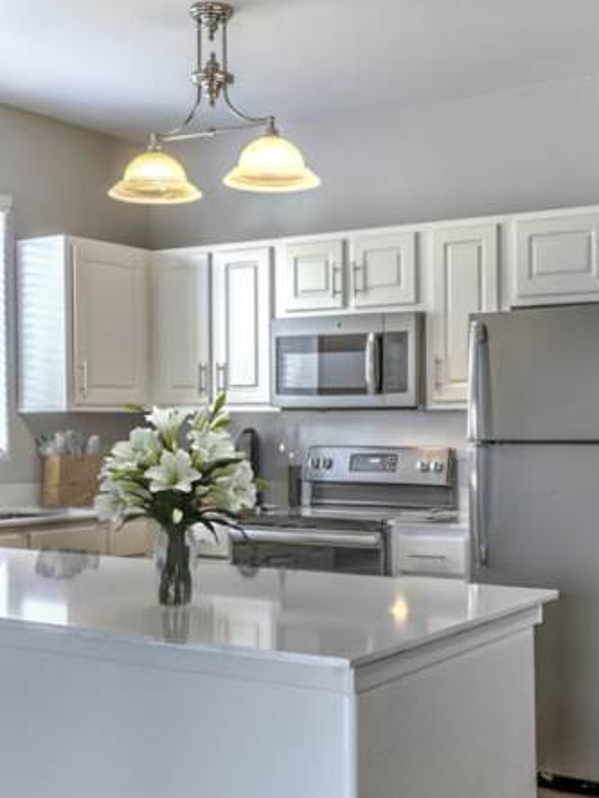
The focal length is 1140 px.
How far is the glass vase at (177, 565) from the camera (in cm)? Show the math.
Endpoints: (175, 524), (175, 607)
True size: about 18.5 cm
Apparent size = 607 - 524 = 83 px
Depth = focal length * true size / apparent size = 1140 * 18.5 / 83 = 254.1 cm
